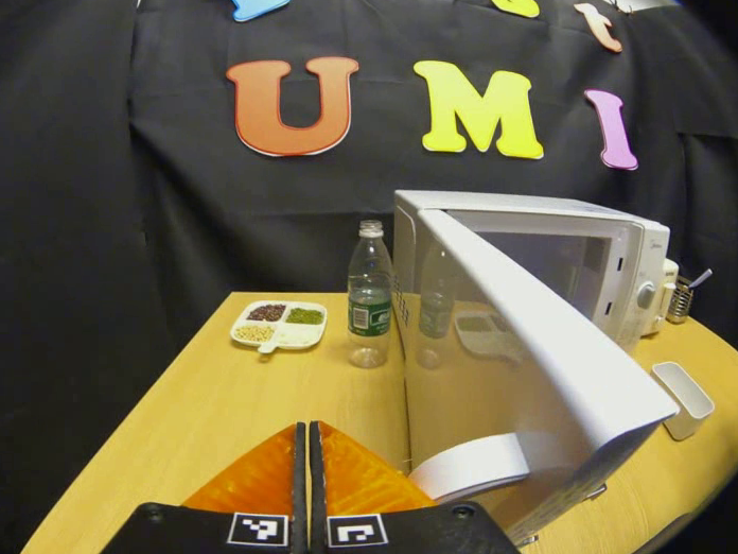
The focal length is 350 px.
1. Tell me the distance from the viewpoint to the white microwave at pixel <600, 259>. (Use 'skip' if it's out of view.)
444 mm.
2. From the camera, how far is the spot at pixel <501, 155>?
824 mm.
